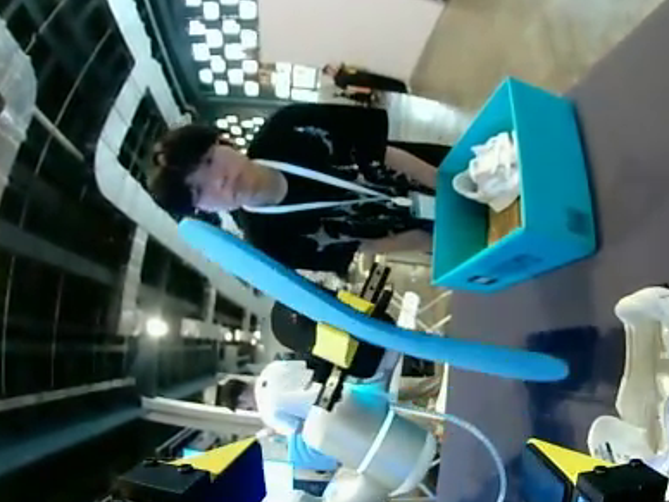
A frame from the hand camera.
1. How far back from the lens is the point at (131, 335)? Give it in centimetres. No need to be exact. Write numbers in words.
six hundred one centimetres
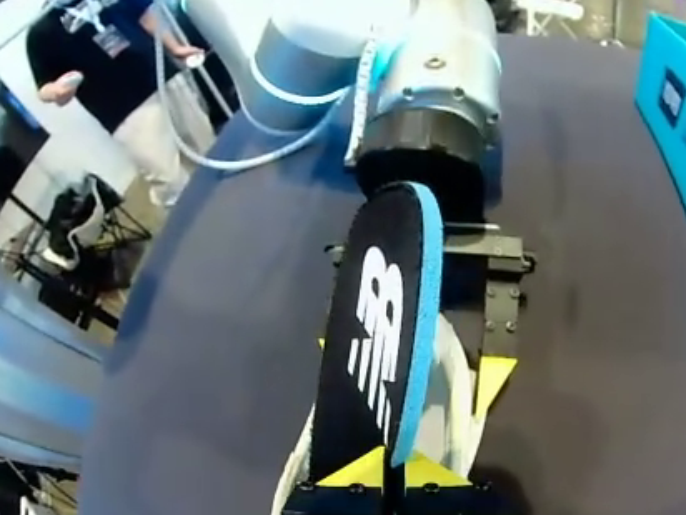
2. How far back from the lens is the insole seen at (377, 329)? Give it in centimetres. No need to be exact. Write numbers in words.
eleven centimetres
